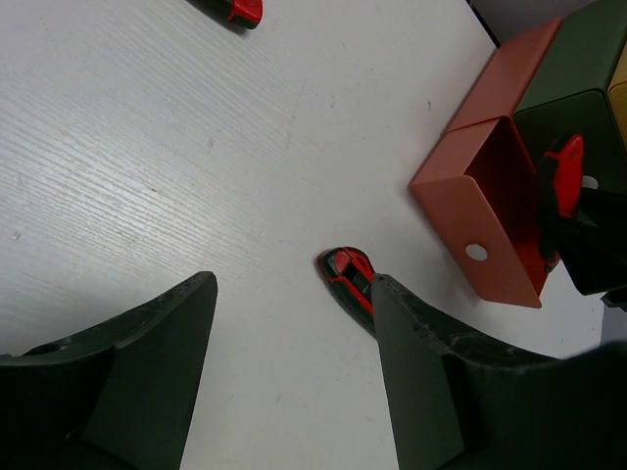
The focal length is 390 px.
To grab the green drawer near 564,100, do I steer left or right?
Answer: Right.
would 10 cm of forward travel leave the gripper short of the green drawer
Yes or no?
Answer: Yes.
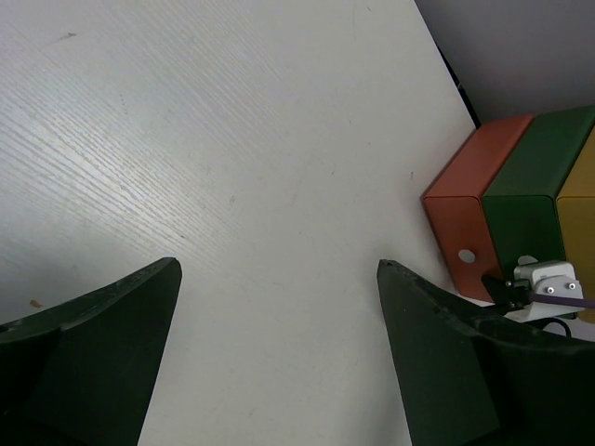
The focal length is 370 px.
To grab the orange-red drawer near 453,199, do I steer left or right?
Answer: Right.
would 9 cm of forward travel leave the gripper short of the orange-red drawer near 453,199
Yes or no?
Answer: Yes.
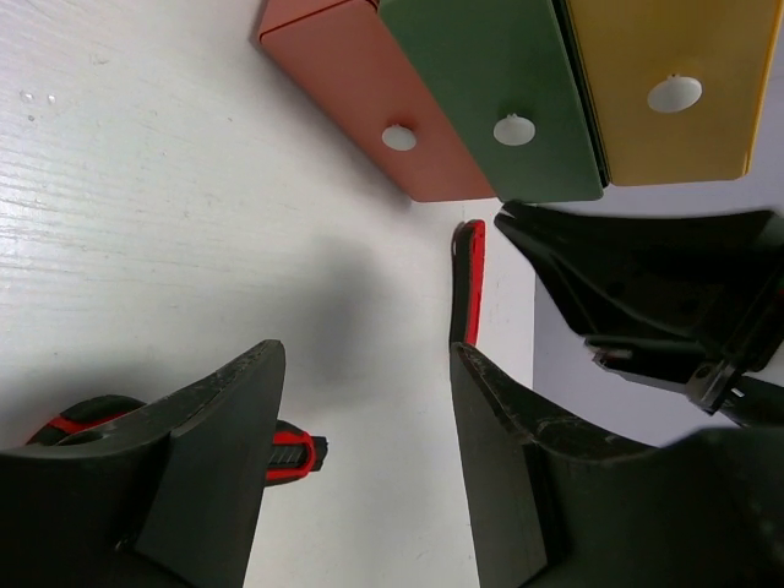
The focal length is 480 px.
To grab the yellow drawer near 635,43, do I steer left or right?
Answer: Right.
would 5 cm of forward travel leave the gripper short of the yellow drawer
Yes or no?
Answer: Yes.
